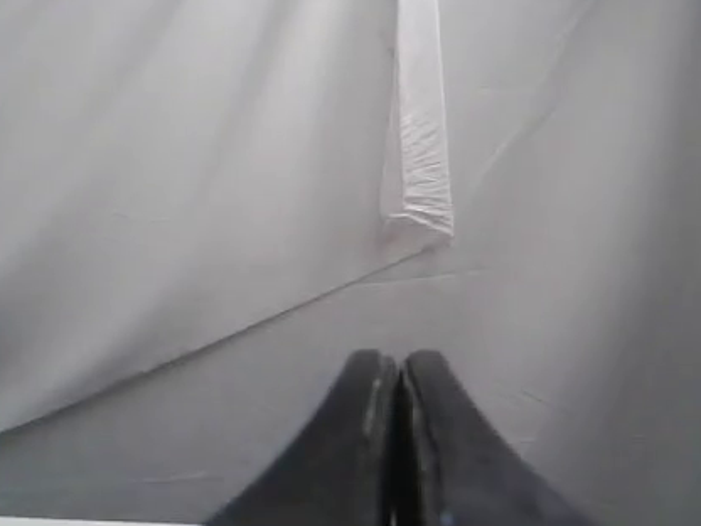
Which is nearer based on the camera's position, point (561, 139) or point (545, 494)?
point (545, 494)

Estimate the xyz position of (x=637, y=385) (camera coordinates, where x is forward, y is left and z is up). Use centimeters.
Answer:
(111.5, -38.6, -16.4)

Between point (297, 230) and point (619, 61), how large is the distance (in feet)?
1.599

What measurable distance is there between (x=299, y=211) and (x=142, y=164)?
0.225 m

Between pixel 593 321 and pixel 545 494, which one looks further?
pixel 593 321

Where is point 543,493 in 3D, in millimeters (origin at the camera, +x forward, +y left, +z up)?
(79, -18, -22)

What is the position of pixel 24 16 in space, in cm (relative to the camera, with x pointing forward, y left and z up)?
(113.2, 43.9, 33.4)

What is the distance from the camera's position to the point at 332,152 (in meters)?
1.122

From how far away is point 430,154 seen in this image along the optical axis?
3.593ft

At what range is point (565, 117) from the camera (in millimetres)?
1096

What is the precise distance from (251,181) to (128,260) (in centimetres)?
20.8

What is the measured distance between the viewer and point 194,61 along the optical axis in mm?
1120

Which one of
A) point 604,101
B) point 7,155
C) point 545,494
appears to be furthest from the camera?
point 7,155

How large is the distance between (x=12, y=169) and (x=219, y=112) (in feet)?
0.983

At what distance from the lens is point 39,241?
1.182 m

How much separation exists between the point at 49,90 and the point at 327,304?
479 millimetres

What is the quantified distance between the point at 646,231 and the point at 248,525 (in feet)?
3.617

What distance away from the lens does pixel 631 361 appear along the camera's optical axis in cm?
111.5

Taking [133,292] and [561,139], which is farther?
[133,292]

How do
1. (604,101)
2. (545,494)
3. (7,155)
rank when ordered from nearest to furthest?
1. (545,494)
2. (604,101)
3. (7,155)

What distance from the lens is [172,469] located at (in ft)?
4.035

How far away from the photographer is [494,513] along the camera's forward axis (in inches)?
2.90

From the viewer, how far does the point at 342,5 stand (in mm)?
1083
